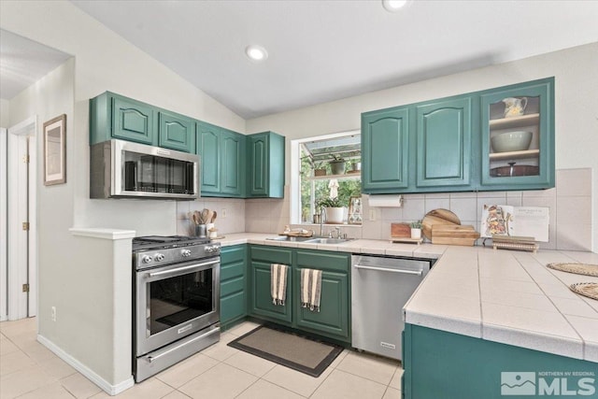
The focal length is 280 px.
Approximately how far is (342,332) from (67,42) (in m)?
3.32

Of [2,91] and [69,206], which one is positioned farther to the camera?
[2,91]

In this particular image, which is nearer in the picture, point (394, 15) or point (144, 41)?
point (394, 15)

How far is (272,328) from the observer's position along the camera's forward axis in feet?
9.52

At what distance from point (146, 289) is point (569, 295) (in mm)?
2365

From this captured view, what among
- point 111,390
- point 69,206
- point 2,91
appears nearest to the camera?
point 111,390

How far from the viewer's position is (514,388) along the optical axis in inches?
31.4

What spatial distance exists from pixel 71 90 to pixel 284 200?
2.32 metres

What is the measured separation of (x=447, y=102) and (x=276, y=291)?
2282mm

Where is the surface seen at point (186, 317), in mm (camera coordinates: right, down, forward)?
(-947, 990, 2383)

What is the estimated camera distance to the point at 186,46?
2680 millimetres

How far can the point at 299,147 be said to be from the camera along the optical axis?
3.64 meters

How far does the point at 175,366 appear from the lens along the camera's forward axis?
2236 mm

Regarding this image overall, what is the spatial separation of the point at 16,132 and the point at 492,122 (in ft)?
15.2

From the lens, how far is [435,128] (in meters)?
2.38

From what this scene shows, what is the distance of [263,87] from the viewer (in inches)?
125

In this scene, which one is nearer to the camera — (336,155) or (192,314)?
(192,314)

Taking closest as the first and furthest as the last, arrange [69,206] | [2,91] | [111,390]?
[111,390]
[69,206]
[2,91]

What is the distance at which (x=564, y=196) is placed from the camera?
7.20ft

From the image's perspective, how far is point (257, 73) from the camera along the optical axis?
295cm

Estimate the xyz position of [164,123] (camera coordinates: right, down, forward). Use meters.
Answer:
(-1.25, -0.71, 2.64)

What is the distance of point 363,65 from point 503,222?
1.81 metres

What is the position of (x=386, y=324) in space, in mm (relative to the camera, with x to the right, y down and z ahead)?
(696, 998, 2258)
